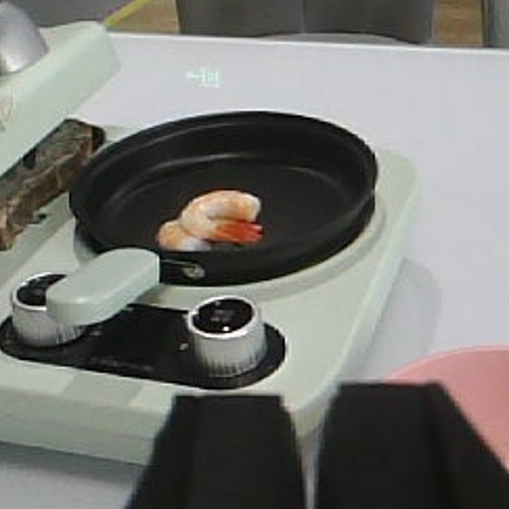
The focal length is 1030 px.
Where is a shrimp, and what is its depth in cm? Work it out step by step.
Location: (223, 216)
Edges: (181, 216), (256, 216)
Span in the image = 256 - 181 = 75 px
Actual span ~ 3.8 cm
Distance = focal length * actual span / span in the image = 1030 * 3.8 / 75 = 52.2 cm
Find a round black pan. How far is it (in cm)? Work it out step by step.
Location: (306, 168)
Edges: (70, 197), (371, 197)
Span in the image = 371 - 70 = 301 px
Actual span ~ 15.8 cm
Distance = focal length * actual span / span in the image = 1030 * 15.8 / 301 = 54.1 cm
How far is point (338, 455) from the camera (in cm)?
9.7
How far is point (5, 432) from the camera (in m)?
0.445
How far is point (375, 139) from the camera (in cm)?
76.1
